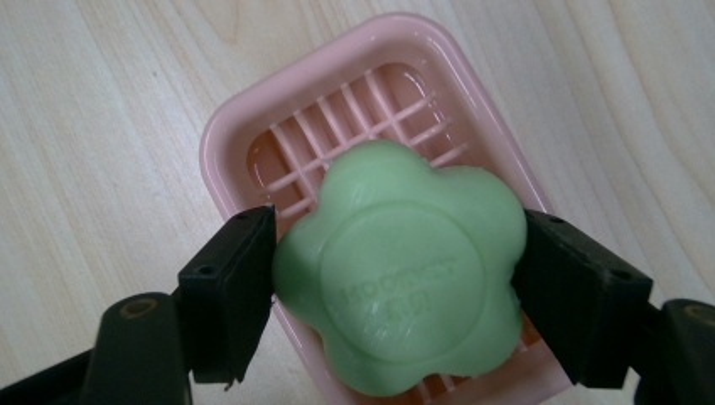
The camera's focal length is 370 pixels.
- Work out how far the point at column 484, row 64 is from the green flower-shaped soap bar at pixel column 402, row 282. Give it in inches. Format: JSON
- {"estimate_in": 3.7}
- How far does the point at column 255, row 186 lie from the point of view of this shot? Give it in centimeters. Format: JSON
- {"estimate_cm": 11.7}
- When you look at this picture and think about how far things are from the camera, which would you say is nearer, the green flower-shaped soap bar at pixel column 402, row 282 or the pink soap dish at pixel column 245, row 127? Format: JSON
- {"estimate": "green flower-shaped soap bar"}
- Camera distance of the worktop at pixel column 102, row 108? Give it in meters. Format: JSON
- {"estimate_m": 0.140}
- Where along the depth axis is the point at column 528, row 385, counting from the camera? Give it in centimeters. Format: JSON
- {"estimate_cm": 10.5}
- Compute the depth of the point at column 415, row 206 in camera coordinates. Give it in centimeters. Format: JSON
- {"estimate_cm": 7.1}
